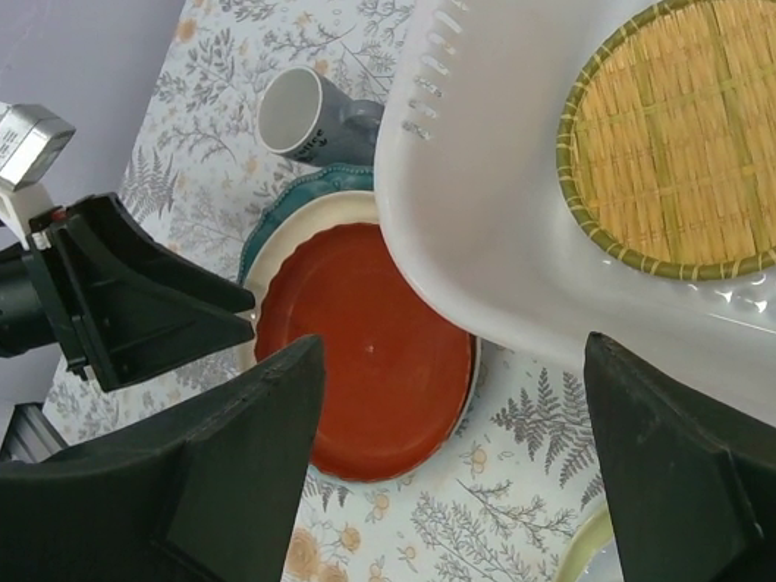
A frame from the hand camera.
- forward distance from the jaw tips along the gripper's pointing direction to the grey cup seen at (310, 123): 29 cm
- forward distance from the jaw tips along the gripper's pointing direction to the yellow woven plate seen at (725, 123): 20 cm
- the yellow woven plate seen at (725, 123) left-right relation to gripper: Right
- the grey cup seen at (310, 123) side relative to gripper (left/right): Left
